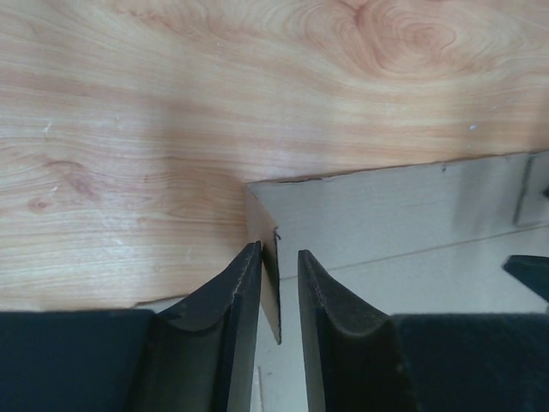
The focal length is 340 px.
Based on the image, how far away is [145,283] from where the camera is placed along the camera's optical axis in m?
0.178

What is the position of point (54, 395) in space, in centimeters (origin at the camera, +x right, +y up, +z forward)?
(-2.0, -1.6, 2.9)

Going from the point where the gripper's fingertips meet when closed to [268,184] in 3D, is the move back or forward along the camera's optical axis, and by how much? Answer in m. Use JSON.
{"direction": "forward", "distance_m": 0.031}

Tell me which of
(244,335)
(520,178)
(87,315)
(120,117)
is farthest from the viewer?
(520,178)

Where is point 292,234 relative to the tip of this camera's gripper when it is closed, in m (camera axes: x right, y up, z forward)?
(0.008, 0.004, 0.044)

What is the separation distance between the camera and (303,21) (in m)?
0.161

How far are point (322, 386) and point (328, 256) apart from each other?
0.139 m

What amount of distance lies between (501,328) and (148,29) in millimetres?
163

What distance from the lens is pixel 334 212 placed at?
19.7cm

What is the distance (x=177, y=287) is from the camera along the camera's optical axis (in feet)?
0.602

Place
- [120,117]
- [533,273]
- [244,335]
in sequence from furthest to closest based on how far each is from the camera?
[533,273]
[120,117]
[244,335]

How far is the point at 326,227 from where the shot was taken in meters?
0.198

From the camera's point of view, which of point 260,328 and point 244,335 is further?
point 260,328

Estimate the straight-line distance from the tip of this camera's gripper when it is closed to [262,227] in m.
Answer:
0.012

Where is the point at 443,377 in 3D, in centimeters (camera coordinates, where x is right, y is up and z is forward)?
(1.5, -1.5, 3.0)

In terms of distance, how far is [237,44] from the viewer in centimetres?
15.5

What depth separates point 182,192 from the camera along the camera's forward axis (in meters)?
0.169

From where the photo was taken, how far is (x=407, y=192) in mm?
208

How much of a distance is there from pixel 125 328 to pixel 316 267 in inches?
3.35

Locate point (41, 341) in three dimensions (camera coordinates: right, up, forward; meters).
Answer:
(-0.023, -0.013, 0.032)

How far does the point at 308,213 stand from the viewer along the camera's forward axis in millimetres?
192

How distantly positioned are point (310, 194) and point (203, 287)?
0.350ft

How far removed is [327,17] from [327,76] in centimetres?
2.7

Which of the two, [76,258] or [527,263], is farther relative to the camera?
[527,263]

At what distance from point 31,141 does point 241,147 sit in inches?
3.64

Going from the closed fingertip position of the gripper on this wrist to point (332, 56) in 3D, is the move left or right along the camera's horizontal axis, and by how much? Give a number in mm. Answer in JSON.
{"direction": "right", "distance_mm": 28}

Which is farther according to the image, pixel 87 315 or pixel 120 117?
pixel 120 117
